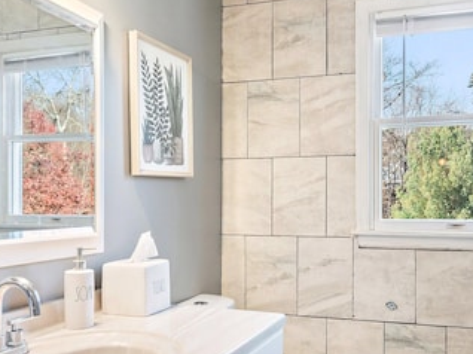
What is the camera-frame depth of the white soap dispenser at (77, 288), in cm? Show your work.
Opposite edges: (79, 247), (79, 329)
Physical size parallel to the image plane: about 22.3 cm
Apparent size = 329 - 247 = 82 px
Focal length: about 500 px
Depth = focal length * physical size / apparent size = 500 * 22.3 / 82 = 136.0 cm
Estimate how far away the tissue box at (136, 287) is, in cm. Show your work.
Opposite edges: (101, 287), (170, 287)
Physical size parallel to the image plane: about 21.1 cm
Apparent size = 170 - 101 = 69 px
Depth = focal length * physical size / apparent size = 500 * 21.1 / 69 = 152.9 cm
